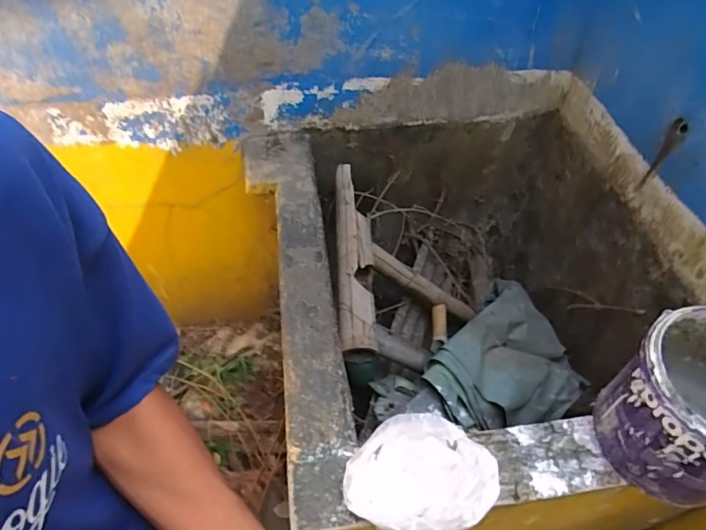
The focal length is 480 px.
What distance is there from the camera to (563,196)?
122.8 cm

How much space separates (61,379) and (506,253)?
1.388 meters

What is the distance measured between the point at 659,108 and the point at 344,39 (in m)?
0.663

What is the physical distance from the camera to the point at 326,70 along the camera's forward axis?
1020 mm

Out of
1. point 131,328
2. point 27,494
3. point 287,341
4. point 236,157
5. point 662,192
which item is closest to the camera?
point 27,494

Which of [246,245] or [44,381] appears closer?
[44,381]

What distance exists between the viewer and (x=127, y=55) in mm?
939

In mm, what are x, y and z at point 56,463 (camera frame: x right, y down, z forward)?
(-175, 117, 281)

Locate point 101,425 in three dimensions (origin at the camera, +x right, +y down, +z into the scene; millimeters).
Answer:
(-208, 133, 394)

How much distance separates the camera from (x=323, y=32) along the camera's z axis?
0.957m

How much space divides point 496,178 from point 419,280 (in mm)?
443

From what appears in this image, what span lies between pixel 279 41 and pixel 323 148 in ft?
0.909

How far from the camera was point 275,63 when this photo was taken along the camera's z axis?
99.7 centimetres

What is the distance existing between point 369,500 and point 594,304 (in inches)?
29.31

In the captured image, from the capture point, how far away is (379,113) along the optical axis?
111.1 cm

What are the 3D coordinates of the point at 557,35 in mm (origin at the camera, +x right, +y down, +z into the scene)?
(454, -510, 1056)

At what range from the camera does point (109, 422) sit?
0.397m

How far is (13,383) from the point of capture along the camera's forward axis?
233 mm

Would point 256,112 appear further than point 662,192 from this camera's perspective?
Yes

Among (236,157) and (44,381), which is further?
(236,157)

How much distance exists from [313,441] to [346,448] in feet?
0.156

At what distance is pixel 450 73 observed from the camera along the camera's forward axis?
1063 millimetres

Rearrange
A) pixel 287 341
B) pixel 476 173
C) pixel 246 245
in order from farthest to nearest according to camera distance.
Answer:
pixel 246 245 → pixel 476 173 → pixel 287 341
